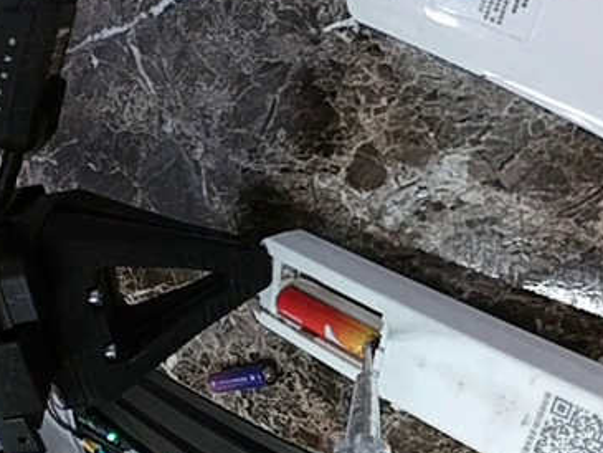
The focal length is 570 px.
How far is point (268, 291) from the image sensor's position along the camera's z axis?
21.0 centimetres

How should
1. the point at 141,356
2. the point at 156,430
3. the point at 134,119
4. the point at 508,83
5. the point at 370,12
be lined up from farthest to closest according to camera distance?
the point at 156,430, the point at 134,119, the point at 141,356, the point at 370,12, the point at 508,83

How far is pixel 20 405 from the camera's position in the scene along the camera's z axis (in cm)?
15.2

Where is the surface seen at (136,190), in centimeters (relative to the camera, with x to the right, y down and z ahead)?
(-8.7, -1.8, 29.0)

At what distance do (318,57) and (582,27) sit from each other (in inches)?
3.90

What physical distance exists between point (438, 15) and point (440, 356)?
9.6 centimetres

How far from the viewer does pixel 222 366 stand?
26.8cm

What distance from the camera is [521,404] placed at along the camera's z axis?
14.1cm

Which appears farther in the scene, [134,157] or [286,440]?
[134,157]

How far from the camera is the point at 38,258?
0.530 feet

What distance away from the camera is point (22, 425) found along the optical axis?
154 mm

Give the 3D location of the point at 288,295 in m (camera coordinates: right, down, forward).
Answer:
(-0.005, 0.024, 0.202)

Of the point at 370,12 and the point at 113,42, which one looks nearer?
the point at 370,12

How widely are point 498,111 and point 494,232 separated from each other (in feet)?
0.119

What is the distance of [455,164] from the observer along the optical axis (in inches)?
6.62

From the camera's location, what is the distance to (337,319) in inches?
7.26

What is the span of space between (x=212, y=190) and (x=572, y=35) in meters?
0.167

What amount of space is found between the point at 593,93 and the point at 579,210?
0.038 meters

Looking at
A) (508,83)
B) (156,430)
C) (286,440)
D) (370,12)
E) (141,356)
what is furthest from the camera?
(156,430)

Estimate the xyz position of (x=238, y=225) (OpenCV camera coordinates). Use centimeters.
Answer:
(-2.7, 0.0, 23.9)

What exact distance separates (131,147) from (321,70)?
0.133 meters

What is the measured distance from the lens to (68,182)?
34.5 centimetres

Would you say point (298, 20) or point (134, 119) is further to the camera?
point (134, 119)
